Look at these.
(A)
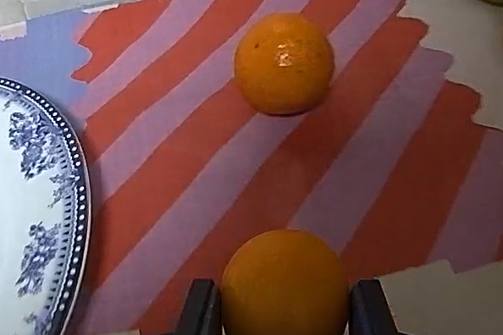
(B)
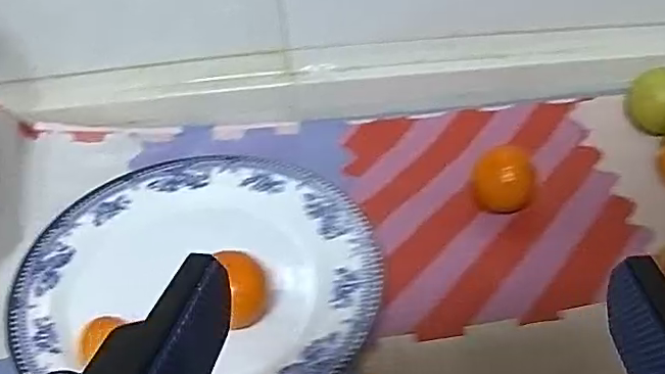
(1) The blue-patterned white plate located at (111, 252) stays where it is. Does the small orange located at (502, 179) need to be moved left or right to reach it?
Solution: Left
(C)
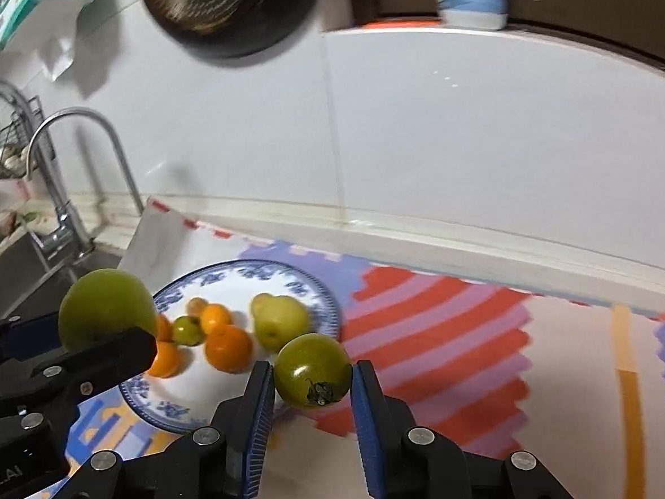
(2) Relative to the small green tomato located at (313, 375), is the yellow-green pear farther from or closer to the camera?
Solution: Farther
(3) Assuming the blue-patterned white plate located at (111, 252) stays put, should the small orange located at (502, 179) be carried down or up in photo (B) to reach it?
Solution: Down
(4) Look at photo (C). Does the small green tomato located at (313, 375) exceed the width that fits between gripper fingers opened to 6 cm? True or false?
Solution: False
